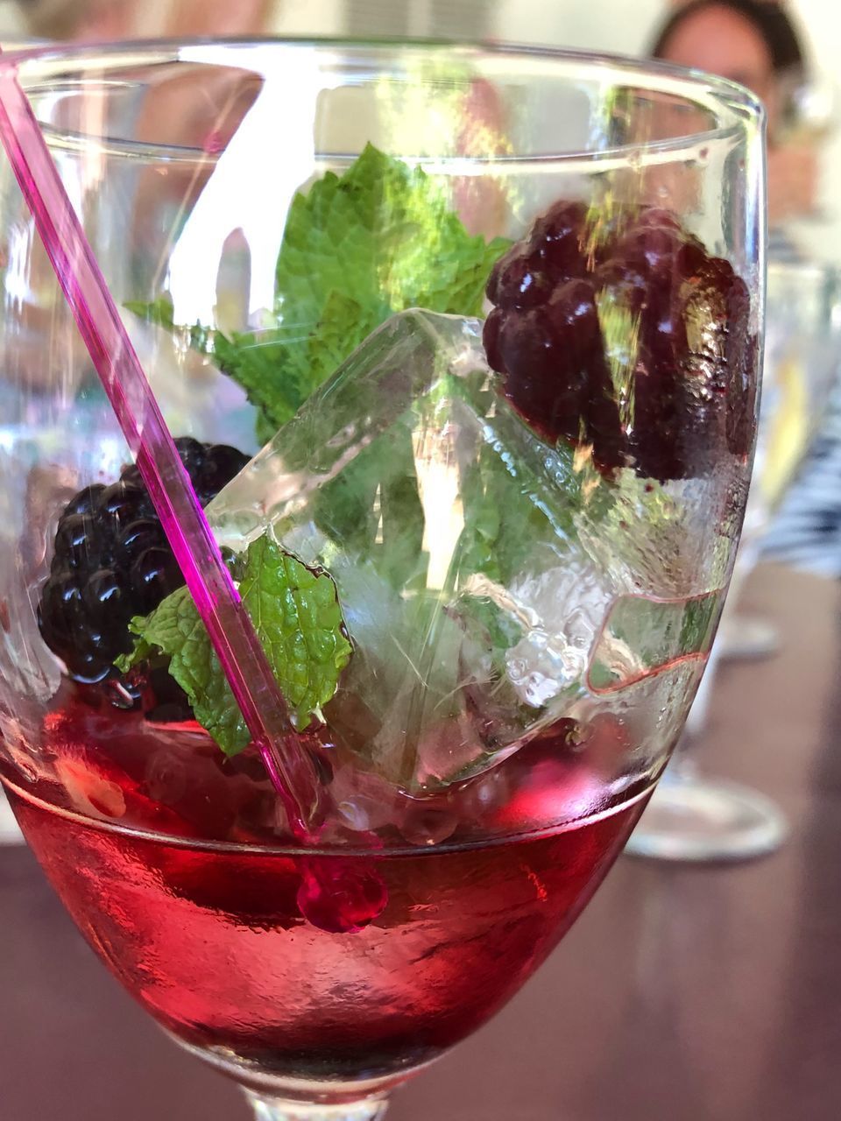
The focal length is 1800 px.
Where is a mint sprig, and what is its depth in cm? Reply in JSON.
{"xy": [345, 279], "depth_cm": 17.5}
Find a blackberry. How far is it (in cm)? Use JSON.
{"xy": [645, 350], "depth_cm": 16.3}
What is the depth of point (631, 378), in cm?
16.3
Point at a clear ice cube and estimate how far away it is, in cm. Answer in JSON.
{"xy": [445, 553], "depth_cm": 15.9}
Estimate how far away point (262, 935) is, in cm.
16.2
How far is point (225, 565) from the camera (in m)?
0.16
